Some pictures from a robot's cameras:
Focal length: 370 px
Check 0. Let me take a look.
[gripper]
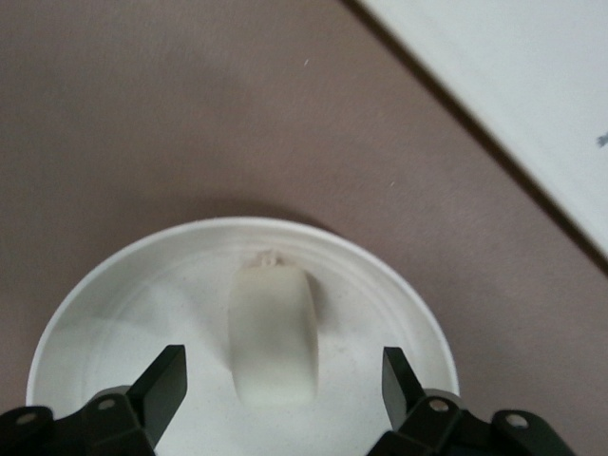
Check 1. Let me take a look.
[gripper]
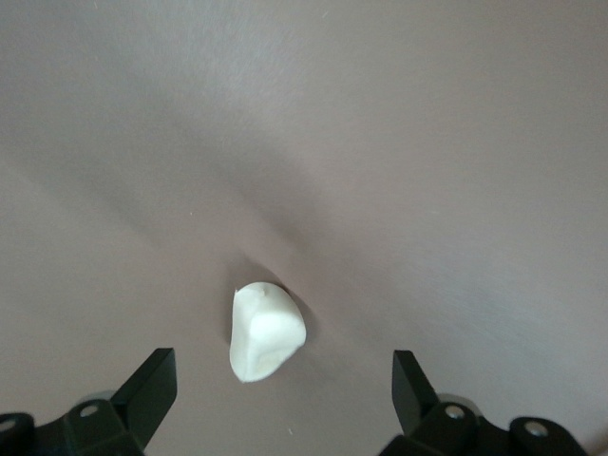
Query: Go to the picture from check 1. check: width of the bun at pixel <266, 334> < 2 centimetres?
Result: No
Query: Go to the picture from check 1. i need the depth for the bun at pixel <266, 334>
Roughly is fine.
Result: Estimated at 23 centimetres.
